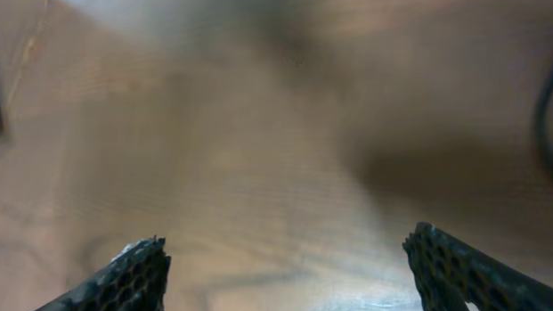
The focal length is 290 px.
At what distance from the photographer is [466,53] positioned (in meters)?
0.175

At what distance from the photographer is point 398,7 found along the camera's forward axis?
20.7 cm

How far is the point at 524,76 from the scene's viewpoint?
157mm

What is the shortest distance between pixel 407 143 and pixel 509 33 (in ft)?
0.276

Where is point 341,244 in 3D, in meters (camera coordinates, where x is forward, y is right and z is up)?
(0.186, 0.042, -0.057)

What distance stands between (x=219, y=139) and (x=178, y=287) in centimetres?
13.4

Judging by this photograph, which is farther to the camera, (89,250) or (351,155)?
(89,250)

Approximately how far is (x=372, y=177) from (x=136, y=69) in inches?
13.67

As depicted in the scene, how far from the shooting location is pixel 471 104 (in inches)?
6.58

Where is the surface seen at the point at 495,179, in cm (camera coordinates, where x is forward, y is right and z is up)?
(15.2, 11.7, -1.3)

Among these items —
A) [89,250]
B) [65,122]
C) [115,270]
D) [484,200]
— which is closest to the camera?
[115,270]

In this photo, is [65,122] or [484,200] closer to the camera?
[484,200]

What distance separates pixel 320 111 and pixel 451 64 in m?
0.090

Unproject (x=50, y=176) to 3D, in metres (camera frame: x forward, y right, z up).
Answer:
(0.445, -0.351, -0.033)

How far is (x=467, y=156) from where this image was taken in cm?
16.1

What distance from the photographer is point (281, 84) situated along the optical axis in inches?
9.70

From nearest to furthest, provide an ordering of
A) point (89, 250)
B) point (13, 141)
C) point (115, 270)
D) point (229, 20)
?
point (115, 270)
point (229, 20)
point (89, 250)
point (13, 141)

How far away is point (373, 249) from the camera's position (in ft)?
0.576

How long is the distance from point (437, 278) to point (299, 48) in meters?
0.208

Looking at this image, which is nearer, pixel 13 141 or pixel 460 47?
pixel 460 47

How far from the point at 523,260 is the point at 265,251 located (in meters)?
0.149

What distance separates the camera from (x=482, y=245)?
0.148 metres

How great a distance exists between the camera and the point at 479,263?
67mm
